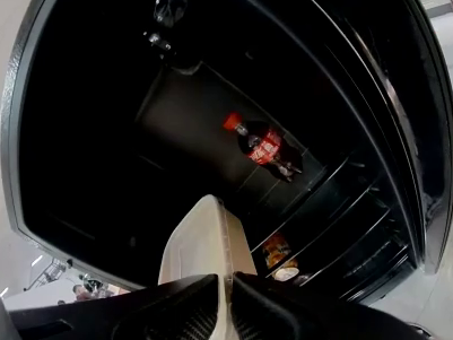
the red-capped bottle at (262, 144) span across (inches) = 2.5
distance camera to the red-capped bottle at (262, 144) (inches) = 10.9
